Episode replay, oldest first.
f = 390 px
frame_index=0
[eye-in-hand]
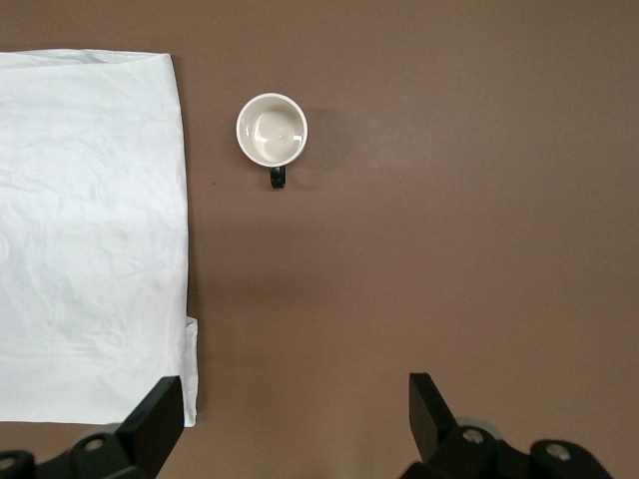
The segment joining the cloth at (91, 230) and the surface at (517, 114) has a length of 687 millimetres.
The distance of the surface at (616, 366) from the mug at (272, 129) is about 684 millimetres.
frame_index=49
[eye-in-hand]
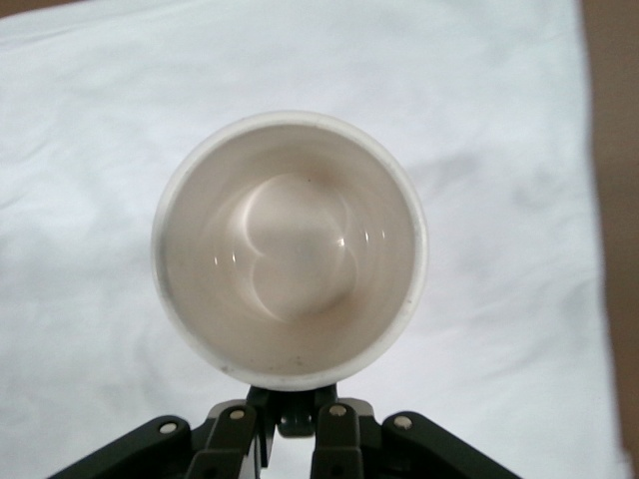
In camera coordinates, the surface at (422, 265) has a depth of 135 millimetres.
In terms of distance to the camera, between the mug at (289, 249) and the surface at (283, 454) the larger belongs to the surface at (283, 454).
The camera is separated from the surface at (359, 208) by 184 millimetres.
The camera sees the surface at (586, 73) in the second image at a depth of 274 millimetres.
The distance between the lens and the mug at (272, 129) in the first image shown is 585 millimetres.
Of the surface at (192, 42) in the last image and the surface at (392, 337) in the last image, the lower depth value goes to the surface at (392, 337) in the last image.
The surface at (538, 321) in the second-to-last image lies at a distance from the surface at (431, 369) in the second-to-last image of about 191 millimetres.
